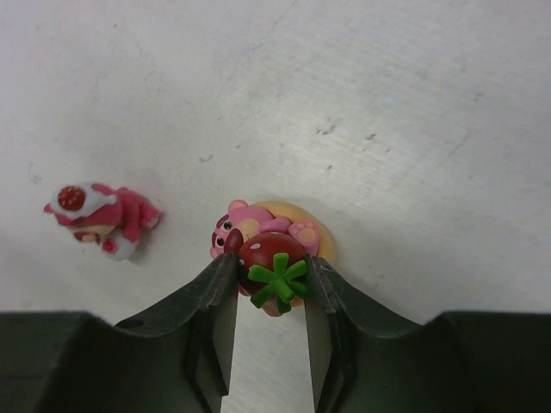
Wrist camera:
**Question:** What's the camera's distance to pixel (402, 234)?
**Answer:** 7.3 inches

**Question:** Depth of pixel (494, 270) from the viewer?
**Answer:** 6.8 inches

**Question:** Length of the straight line joining pixel (518, 246) and pixel (49, 226)?
**Answer:** 11.9 inches

